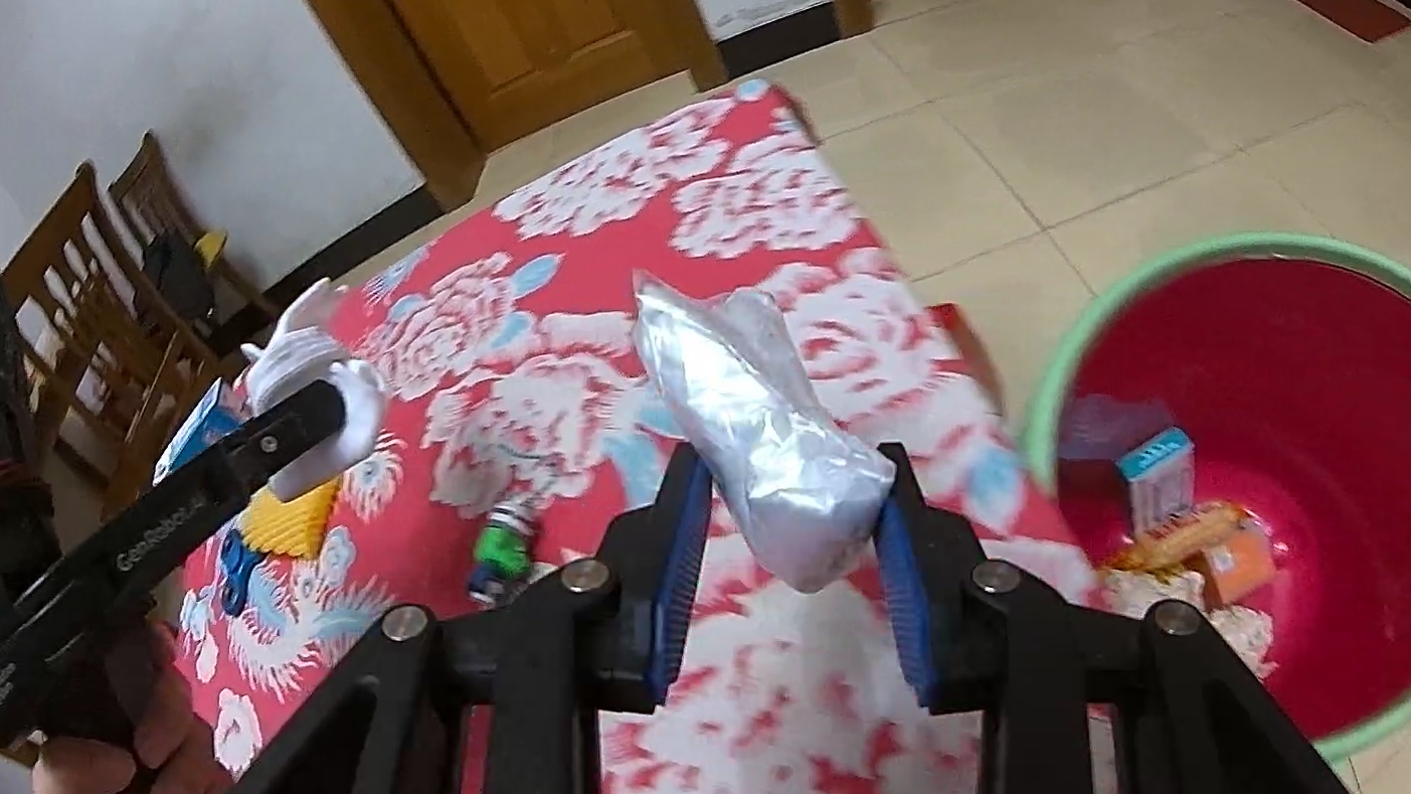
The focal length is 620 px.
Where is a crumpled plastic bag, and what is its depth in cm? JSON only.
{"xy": [773, 441], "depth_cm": 10.7}
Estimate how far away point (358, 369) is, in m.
0.179
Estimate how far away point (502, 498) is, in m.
0.244
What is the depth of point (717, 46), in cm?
163.3
